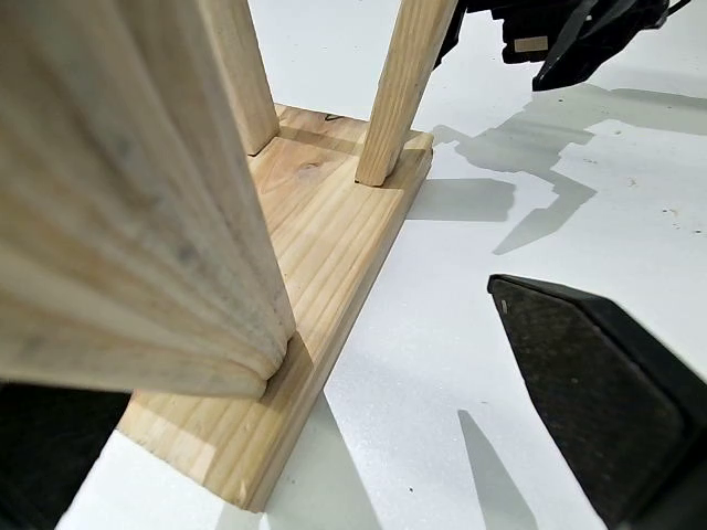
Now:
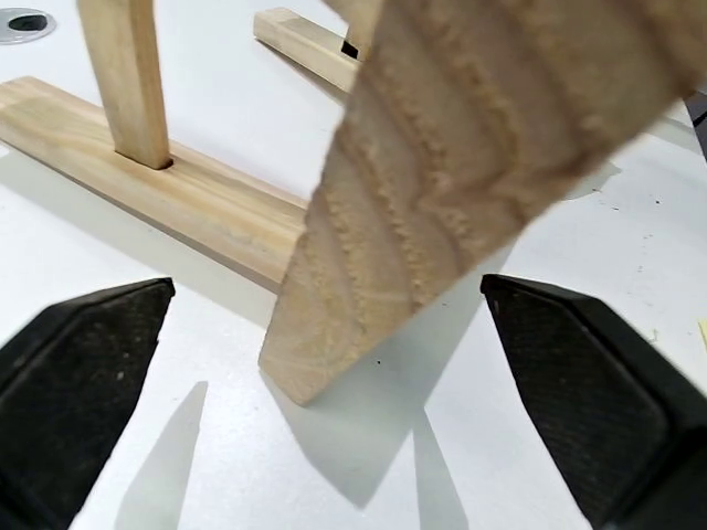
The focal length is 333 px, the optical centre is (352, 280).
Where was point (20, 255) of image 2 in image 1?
hidden
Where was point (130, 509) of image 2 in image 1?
out of view
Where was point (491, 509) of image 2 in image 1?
out of view
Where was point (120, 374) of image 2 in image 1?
on the gripper
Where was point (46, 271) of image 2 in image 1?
hidden
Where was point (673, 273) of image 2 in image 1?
out of view
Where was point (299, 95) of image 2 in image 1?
hidden
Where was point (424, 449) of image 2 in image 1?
out of view
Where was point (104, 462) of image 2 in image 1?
on the gripper
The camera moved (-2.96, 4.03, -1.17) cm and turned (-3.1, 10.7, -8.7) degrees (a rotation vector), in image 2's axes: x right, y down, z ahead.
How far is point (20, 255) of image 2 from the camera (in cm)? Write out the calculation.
Match in image 1: hidden, so can't triangulate
Depth ≈ 14.4 cm
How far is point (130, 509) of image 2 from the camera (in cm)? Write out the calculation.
Match in image 1: out of view, so can't triangulate
Depth ≈ 10.4 cm
